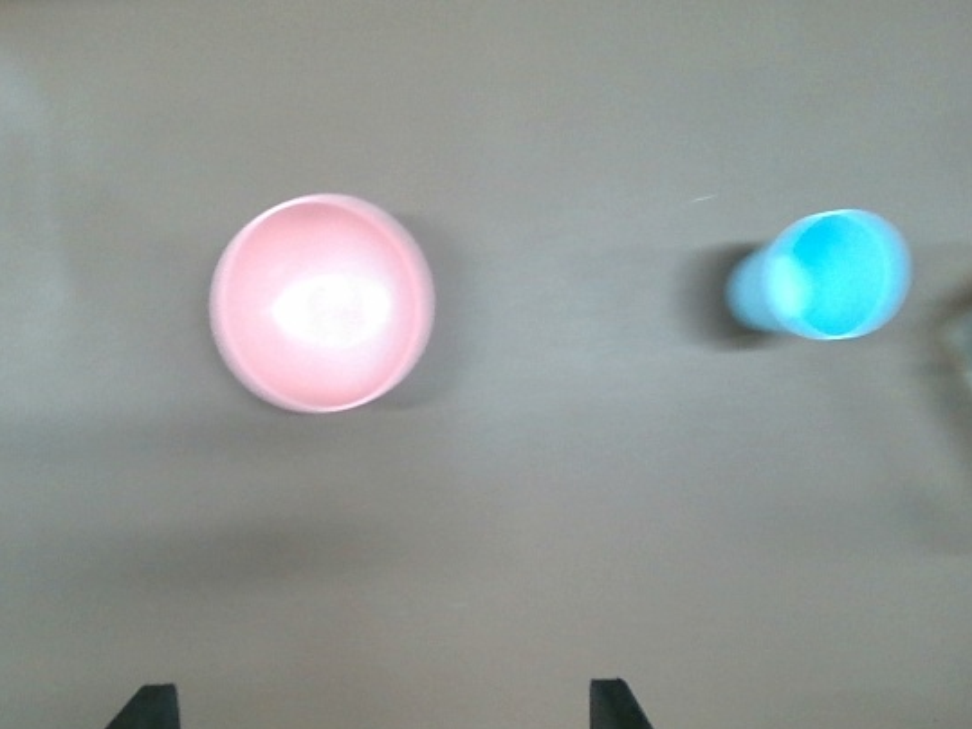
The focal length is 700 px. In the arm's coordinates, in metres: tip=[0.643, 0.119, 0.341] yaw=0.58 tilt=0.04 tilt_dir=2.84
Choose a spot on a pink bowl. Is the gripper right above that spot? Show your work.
Pink bowl: at (323, 304)
Spot straight below the gripper: (427, 479)
Error right in the image ≈ -0.071 m
Error up in the image ≈ 0.125 m
Image right, in the arm's axes = (cos(yaw), sin(yaw)) = (cos(0.58), sin(0.58)) = (0.836, 0.548)
Image up, in the arm's axes = (-sin(yaw), cos(yaw)) = (-0.548, 0.836)
Move = error right × image right + error up × image up = -0.071 × (0.836, 0.548) + 0.125 × (-0.548, 0.836) = (-0.128, 0.066) m
Goal = tip + move = (0.643, 0.119) + (-0.128, 0.066) = (0.515, 0.185) m
Length of the move = √((-0.128)² + 0.066²) = 0.144 m
Lined up (within 0.02 m)? 0.144 ≥ 0.02, so no
